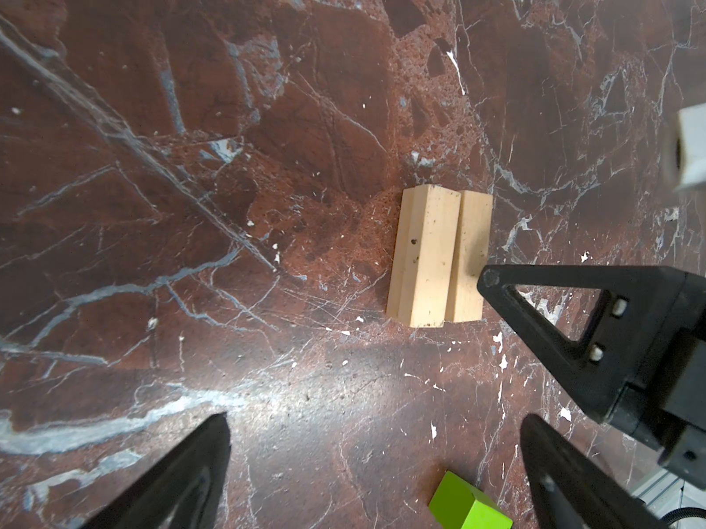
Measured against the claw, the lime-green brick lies right.
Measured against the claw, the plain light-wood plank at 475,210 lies right.
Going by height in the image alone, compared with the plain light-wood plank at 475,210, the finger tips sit lower.
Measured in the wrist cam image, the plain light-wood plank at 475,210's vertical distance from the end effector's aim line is 34 mm up.
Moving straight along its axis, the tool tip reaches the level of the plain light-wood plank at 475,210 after 113 mm.
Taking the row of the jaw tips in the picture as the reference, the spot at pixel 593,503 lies below it.
